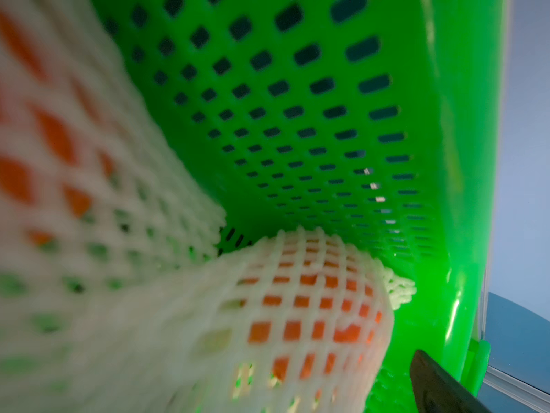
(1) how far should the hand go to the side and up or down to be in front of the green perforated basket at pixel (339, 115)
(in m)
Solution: 0.009 metres to the right; 0.084 metres up
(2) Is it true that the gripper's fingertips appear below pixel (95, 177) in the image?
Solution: yes
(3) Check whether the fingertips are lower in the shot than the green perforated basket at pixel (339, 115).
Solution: yes
